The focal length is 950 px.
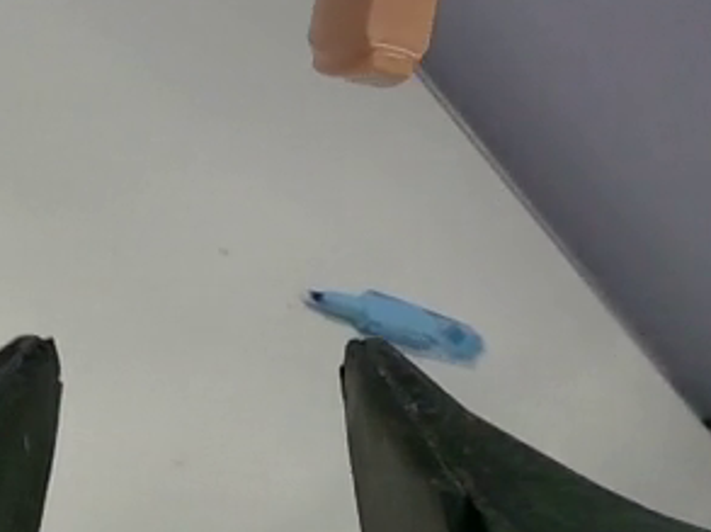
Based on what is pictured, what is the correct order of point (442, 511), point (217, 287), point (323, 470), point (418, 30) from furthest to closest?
point (217, 287)
point (323, 470)
point (418, 30)
point (442, 511)

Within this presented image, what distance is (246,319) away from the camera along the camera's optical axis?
464 millimetres

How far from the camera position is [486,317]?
597 mm

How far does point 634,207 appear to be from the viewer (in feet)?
2.453

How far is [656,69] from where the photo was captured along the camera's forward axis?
71.7 cm

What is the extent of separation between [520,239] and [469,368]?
16.2 cm

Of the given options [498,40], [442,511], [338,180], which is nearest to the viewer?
[442,511]

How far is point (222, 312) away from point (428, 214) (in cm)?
21.4

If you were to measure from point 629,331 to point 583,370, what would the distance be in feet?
0.311

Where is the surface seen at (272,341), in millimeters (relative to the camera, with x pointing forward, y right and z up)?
(467, -41, -37)

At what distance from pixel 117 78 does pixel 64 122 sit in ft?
0.197

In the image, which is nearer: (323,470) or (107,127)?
(323,470)

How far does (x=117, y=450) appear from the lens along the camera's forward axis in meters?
0.373

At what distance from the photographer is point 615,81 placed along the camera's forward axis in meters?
0.734

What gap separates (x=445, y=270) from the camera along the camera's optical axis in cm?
60.2

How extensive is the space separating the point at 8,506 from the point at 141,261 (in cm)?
33.4

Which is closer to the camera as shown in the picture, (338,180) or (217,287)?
(217,287)

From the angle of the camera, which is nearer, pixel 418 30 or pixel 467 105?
pixel 418 30

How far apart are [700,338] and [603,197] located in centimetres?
12.6

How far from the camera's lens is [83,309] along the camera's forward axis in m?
0.404

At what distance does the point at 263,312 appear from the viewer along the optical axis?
1.556 feet

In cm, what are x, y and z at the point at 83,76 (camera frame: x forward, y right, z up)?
(49.6, -14.6, 10.2)

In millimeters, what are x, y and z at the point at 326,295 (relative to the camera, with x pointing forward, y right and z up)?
(504, -16, -15)
